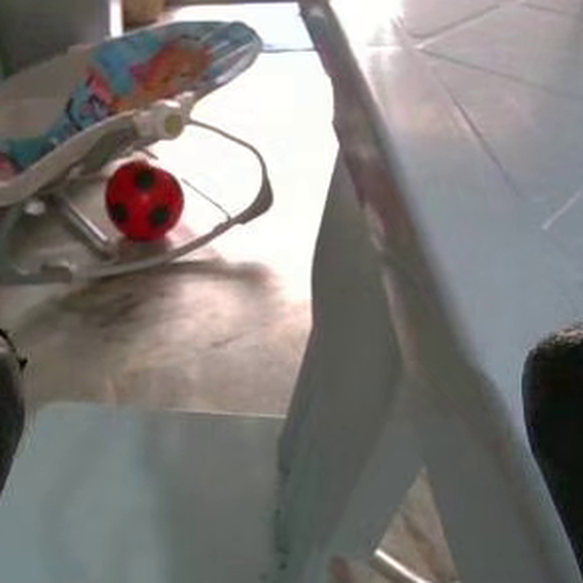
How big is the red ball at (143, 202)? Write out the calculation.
Actual size ≈ 14.8 cm
Opposite edges: (109, 177), (174, 225)
Size in the image = √((174 − 109)² + (225 − 177)²) = 81 px
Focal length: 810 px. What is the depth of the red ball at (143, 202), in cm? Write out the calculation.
Distance from the camera = focal length × actual size / size in the image = 810 × 14.8 / 81 = 148.0 cm
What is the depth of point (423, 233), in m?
0.216
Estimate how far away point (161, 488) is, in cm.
73.1
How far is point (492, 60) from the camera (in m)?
0.335
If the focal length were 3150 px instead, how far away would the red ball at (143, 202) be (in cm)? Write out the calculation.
Distance from the camera = focal length × actual size / size in the image = 3150 × 14.8 / 81 = 575.6 cm
